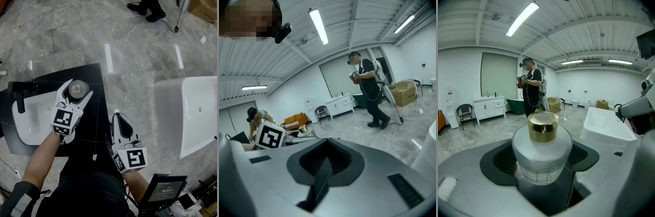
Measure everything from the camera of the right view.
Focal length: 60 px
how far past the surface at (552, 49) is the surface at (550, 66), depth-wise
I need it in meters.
1.81 m
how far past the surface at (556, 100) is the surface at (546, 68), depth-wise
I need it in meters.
1.05 m
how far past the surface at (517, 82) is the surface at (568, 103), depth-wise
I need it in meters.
2.03 m
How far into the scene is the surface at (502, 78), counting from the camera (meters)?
2.21 m
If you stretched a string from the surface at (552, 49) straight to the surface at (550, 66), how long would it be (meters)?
1.84 m
